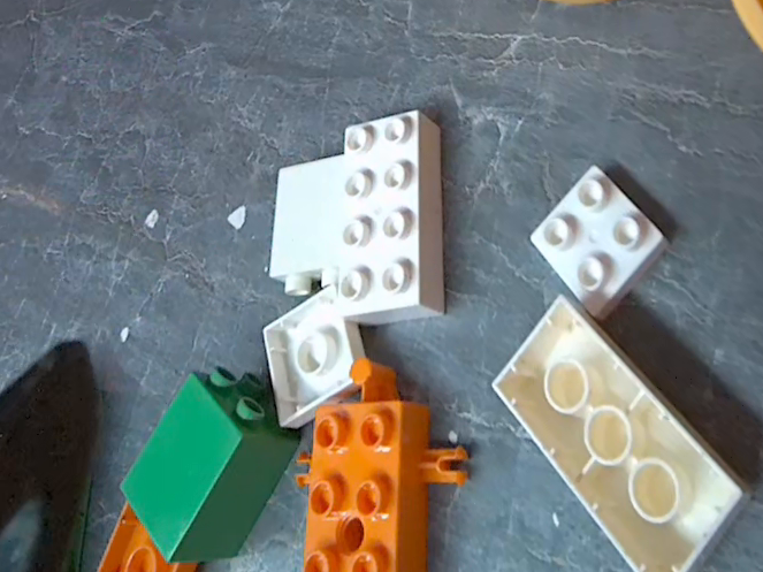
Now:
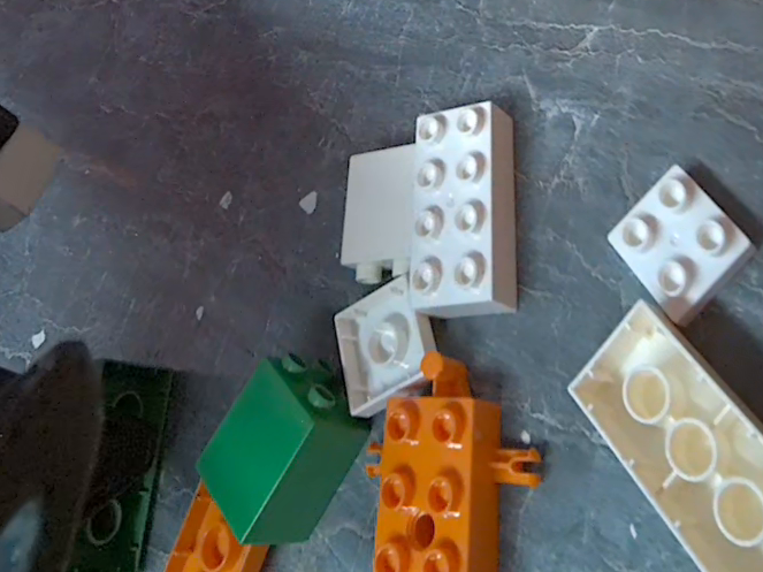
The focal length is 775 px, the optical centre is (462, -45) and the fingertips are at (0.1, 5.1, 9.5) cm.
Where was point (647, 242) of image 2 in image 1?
[567, 240]
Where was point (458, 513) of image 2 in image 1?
[387, 515]
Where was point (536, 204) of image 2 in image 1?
[462, 209]
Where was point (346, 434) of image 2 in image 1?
[276, 445]
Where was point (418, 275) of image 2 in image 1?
[347, 284]
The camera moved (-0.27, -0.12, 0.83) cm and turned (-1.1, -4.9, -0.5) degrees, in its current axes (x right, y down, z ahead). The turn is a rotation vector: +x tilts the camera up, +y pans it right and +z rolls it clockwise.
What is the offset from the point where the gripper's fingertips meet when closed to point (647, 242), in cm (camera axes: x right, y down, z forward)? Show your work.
Same point in image 1: (567, 240)
Lens distortion: small
Without the rotation = (567, 240) rotated by (1.1, 4.9, 0.5) degrees = (632, 229)
Shift in x = 632 - 647 = -15 px
Pixels from centre = 632 - 462 = 170 px
Depth = (focal length * move right - pixels from centre * move ahead) / shift = (775 * (-0.27) - 170 * 0.83) / (-15) = (-209.25 - 141.1) / (-15) = -350.35 / (-15) = 23.4 cm
Right of the camera: about 5.6 cm
Down from the camera: about 8.0 cm
Offset = (right, down, depth) - fingertips = (5.6, 8.0, 23.4) - (0.1, 5.1, 9.5) = (5.5, 2.9, 13.9) cm
If I closed now, would that point be between the fingertips? no
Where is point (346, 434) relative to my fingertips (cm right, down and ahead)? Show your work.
Same point in image 1: (276, 445)
Lens distortion: small
Without the rotation = (276, 445) rotated by (1.1, 4.9, 0.5) degrees = (343, 415)
Shift in y = 415 - 434 = -19 px
Pixels from centre = 415 - (-45) = 460 px
Depth = (focal length * move down - pixels from centre * move ahead) / shift = (775 * (-0.12) - 460 * 0.83) / (-19) = (-93 - 381.8) / (-19) = -474.8 / (-19) = 25.0 cm
Right of the camera: about -3.7 cm
Down from the camera: about 14.4 cm
Offset = (right, down, depth) - fingertips = (-3.7, 14.4, 25.0) - (0.1, 5.1, 9.5) = (-3.8, 9.3, 15.5) cm
If I closed now, would that point be between the fingertips? no
